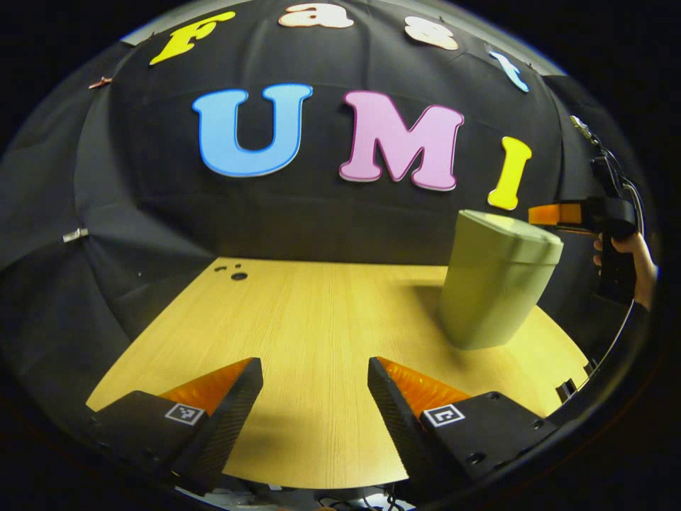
[request] How far is it from the point at [358, 387] over to the wooden table @ [303, 319], in millimetres? Roughly is fine. Just the number. Not visible? Then just say "can't see it".
[reply] 231
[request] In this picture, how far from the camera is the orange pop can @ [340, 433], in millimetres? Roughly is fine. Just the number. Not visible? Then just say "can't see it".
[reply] can't see it
[request] Can you tell how far the point at [457, 316] is from the camera, in millimetres? Roughly is fine. Just the number.
[reply] 438
[request] From this vantage point, how far off is the point at [173, 204], in millimetres? Roughly is fine. Just the number.
[reply] 611
